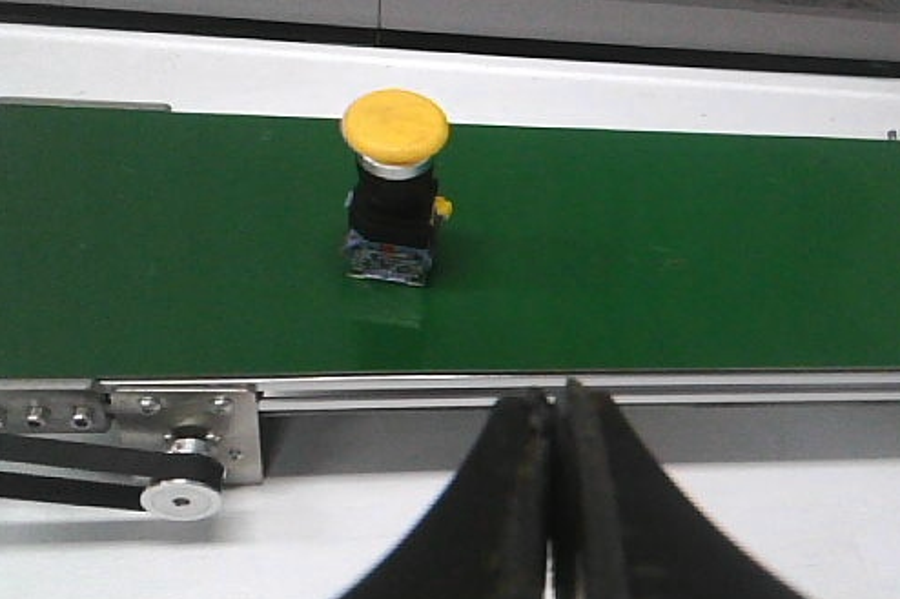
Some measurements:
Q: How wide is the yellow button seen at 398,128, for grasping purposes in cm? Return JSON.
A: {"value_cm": 3.7}
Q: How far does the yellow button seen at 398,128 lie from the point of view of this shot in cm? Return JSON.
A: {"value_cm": 31.1}
